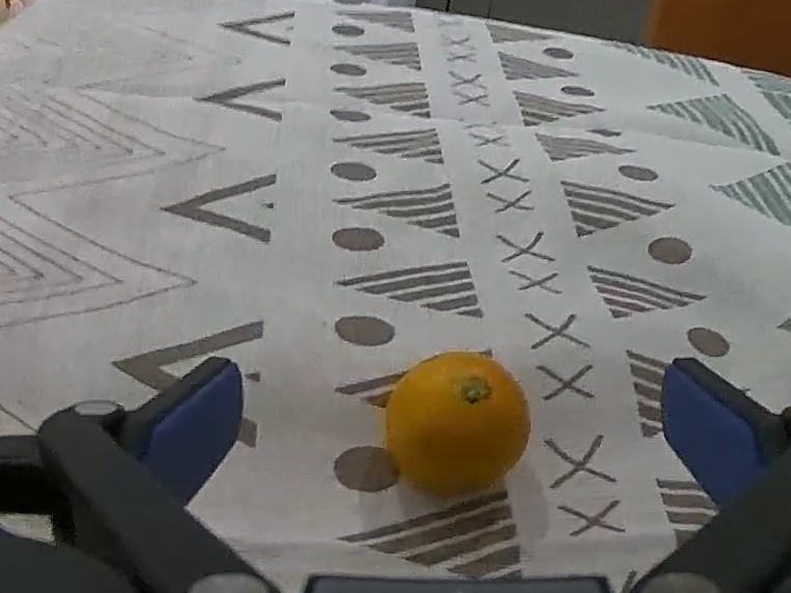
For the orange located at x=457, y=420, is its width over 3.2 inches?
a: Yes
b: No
b
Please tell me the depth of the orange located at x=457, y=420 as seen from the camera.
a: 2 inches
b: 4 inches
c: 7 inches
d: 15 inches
c
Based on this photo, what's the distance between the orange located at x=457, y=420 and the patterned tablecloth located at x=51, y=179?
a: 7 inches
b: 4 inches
a
